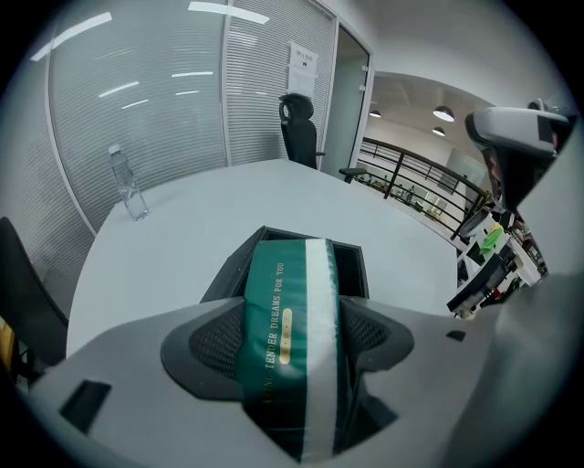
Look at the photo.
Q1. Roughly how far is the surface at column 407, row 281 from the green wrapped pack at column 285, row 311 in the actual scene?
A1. 28.0 cm

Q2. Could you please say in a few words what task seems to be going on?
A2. Handling a green wrapped pack

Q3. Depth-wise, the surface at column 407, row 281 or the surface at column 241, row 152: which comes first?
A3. the surface at column 407, row 281

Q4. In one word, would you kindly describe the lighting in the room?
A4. Bright

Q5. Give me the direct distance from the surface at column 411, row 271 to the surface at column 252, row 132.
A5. 118.9 cm

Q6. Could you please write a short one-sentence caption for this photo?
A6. A gripper reaches toward a green and white pack in a dark container on a white office table.

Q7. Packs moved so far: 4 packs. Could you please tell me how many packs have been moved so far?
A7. So far, 4 packs have been moved.

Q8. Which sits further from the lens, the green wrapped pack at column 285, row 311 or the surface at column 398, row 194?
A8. the surface at column 398, row 194

